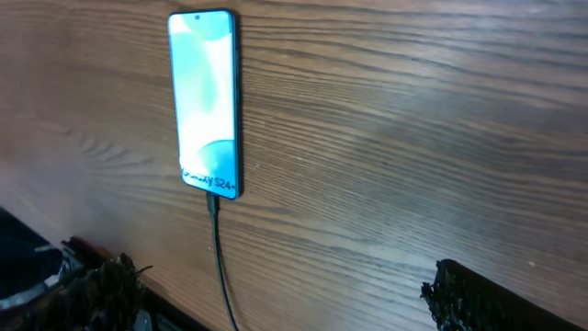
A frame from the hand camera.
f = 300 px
> find the forward offset of the phone at column 203, row 28 from the fingertips along the gripper's axis
Answer in centimetres.
Something like 18.6 cm.
> The gripper must shift which way to line up with the phone at column 203, row 28, left or right?
Left, I think.
> Up or down in my own frame, to aim at the phone at column 203, row 28?
Move up in the image.
